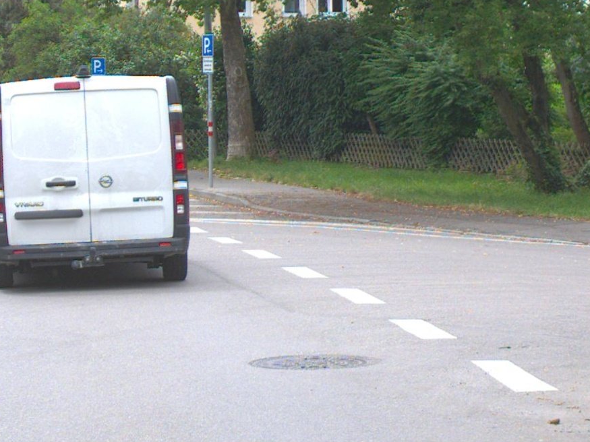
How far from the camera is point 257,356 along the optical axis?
15208 millimetres

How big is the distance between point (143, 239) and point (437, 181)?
22.1 m

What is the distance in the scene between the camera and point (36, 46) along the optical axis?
69338 mm

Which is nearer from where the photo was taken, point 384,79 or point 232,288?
point 232,288

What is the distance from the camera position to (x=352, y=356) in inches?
593

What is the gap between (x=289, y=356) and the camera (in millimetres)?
15136

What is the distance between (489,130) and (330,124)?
6.45 metres

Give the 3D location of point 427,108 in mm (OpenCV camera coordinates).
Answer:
(2856, -2417, 49856)

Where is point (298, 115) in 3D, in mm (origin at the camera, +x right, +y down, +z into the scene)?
(87, -2529, 55655)

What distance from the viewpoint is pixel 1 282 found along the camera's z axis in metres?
22.2

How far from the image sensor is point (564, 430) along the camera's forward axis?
11.6m

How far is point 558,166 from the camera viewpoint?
3987cm

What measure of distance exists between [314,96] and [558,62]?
14914mm

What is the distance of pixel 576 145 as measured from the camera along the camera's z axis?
1781 inches

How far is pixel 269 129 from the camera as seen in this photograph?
2091 inches

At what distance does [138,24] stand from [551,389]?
52595mm

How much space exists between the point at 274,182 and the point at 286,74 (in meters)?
9.63

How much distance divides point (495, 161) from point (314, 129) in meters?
7.98

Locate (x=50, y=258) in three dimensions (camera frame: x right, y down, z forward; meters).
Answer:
(-2.11, 0.32, 19.82)
